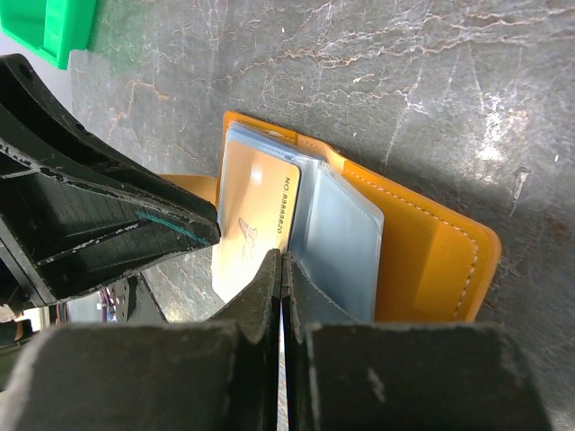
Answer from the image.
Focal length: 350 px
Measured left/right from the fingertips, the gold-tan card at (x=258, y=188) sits 1 centimeter to the left.
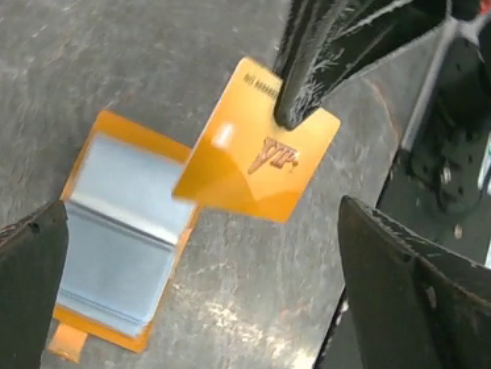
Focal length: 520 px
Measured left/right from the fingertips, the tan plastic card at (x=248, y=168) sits 2 centimeters to the right.
